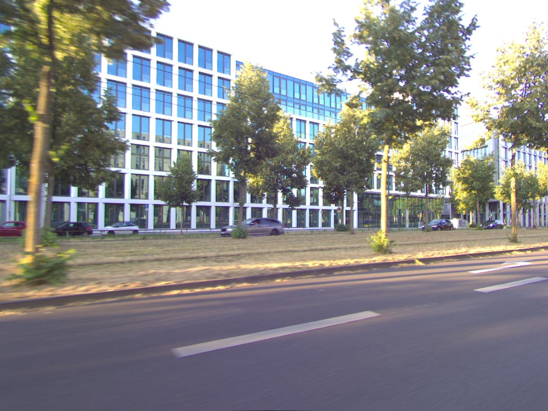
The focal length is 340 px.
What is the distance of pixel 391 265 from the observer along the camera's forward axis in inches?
370

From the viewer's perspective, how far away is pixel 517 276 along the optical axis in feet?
26.8

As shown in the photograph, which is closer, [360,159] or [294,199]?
[360,159]

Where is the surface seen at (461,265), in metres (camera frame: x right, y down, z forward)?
(5.37, 1.65, 9.65)

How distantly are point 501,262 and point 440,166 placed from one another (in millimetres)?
24387

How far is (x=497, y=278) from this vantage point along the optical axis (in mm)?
7812

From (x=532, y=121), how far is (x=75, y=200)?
39.7 m

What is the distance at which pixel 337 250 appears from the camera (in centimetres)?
1255

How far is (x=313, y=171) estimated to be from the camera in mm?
41774

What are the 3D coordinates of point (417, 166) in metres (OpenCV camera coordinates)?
(13.16, -3.39, 31.08)

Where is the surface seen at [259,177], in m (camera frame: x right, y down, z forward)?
(-1.55, -2.90, 36.25)

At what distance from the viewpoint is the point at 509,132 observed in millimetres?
17632

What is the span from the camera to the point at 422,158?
30.4 m

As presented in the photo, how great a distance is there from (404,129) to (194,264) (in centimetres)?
790

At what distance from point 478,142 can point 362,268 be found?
48.3 feet

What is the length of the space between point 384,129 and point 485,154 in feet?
103

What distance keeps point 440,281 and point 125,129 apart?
3961cm

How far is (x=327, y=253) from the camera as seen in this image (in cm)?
1100

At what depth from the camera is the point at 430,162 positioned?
33083mm

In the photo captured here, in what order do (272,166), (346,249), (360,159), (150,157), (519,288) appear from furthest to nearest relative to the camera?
(150,157), (272,166), (360,159), (346,249), (519,288)

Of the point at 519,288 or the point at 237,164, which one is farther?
the point at 237,164

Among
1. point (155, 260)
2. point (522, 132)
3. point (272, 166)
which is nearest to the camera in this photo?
point (155, 260)

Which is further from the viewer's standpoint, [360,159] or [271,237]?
[360,159]
